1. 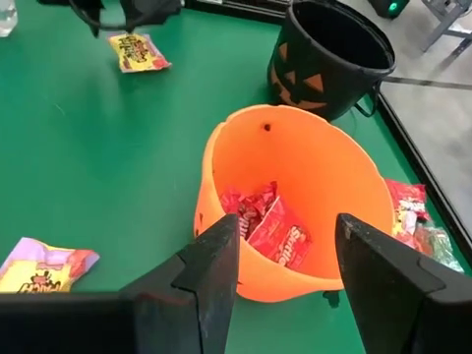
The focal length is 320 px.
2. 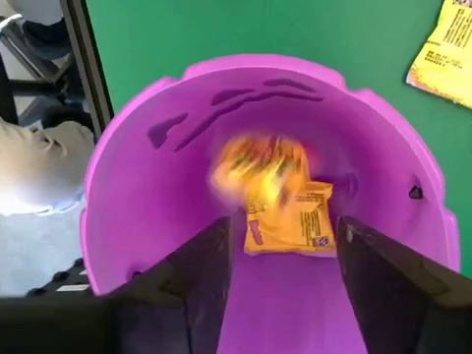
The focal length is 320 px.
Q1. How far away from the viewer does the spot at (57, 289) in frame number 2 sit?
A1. 45.2 cm

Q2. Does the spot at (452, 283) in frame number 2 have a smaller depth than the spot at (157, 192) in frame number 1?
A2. yes

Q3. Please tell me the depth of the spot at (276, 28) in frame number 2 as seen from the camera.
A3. 23.9 cm

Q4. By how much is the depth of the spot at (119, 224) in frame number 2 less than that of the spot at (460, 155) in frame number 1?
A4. 201.3 cm

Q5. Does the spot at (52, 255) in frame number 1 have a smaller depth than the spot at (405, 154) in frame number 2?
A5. no

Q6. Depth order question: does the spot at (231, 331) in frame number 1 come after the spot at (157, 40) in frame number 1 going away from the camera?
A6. no

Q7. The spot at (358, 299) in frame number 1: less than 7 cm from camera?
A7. no

